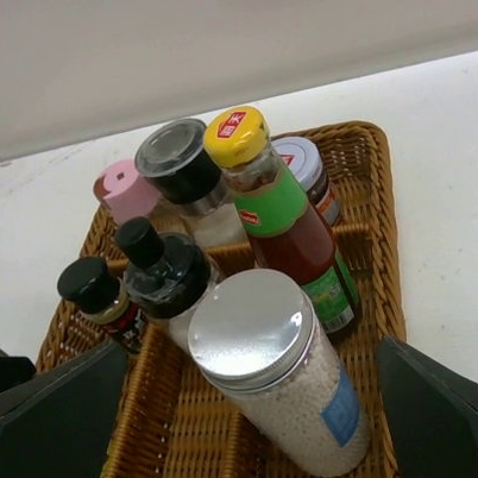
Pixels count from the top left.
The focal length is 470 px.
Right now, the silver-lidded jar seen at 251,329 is 0.058 m from the gripper tips.
